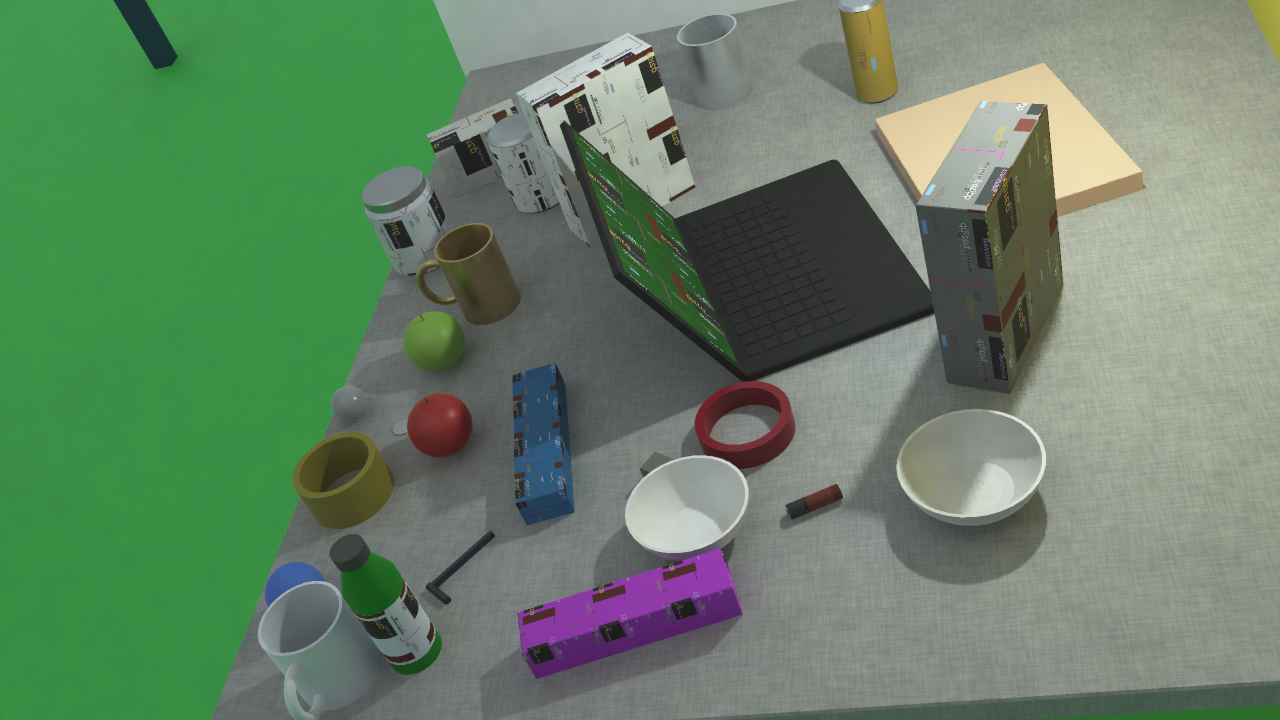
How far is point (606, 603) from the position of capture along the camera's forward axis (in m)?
1.064

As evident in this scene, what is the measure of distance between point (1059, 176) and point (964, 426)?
375mm

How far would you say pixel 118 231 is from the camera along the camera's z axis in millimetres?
3593

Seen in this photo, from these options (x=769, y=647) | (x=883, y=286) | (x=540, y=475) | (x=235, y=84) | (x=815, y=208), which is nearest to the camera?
(x=769, y=647)

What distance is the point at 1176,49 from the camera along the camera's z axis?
1489 millimetres

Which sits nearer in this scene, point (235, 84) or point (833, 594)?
point (833, 594)

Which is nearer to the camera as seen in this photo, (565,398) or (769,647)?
(769,647)

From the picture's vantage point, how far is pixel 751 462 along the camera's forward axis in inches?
46.52

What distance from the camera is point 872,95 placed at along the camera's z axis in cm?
157.7

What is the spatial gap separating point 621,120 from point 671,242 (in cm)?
16.9

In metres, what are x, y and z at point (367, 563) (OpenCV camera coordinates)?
(-0.226, 0.169, 1.049)

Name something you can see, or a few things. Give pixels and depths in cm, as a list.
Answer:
- box (541,445): 124.2 cm

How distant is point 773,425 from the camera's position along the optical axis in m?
1.219

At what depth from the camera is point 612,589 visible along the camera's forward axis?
1.074 meters

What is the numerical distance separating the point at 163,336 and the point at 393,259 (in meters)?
1.744

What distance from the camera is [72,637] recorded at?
2388 mm

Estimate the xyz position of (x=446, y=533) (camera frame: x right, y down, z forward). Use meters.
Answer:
(-0.189, 0.170, 1.237)

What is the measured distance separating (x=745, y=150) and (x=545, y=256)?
0.288 metres
